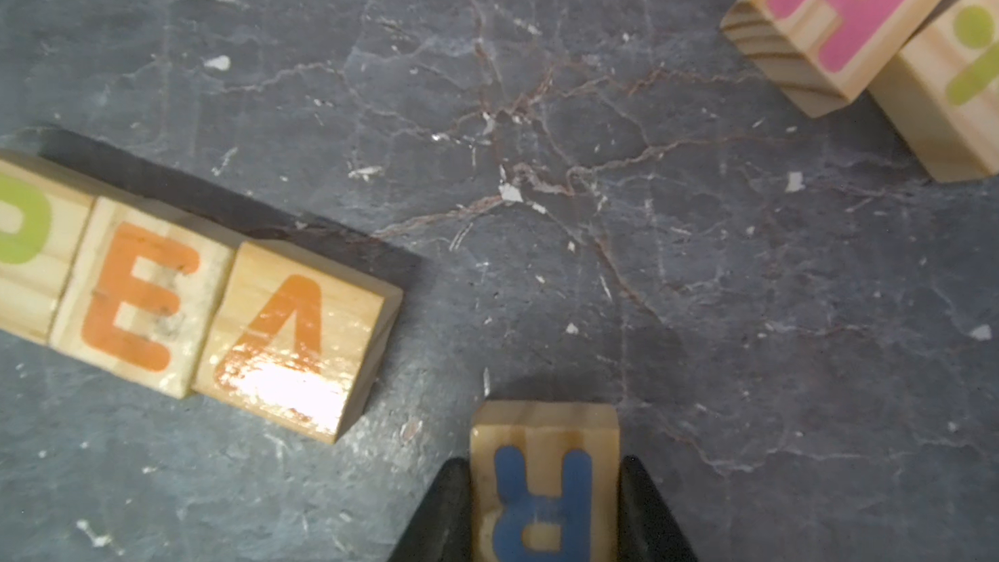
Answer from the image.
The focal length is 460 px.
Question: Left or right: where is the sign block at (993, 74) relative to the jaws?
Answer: right

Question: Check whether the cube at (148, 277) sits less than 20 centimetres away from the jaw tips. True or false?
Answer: true

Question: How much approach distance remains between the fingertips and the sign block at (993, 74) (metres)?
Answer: 0.032

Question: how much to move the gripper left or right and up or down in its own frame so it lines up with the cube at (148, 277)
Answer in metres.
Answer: left: 0.079, up: 0.041

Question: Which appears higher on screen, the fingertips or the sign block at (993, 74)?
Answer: the sign block at (993, 74)

